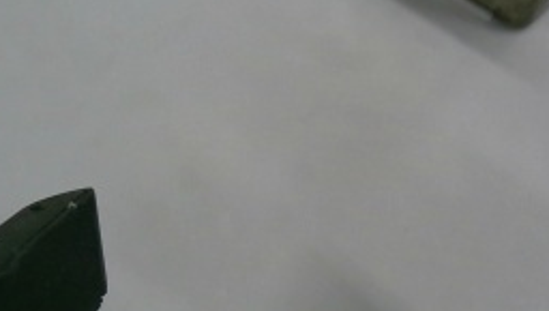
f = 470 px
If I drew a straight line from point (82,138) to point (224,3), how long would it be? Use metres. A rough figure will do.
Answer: Around 0.08 m, point to point.
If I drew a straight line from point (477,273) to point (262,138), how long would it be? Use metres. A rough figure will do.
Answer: Around 0.09 m, point to point.
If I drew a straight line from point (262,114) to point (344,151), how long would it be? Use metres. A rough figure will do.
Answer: Around 0.03 m, point to point.
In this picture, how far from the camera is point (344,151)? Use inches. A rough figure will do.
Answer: 7 in from the camera.
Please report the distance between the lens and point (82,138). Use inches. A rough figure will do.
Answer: Maybe 7 in.
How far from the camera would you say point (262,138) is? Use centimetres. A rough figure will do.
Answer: Around 17 cm.
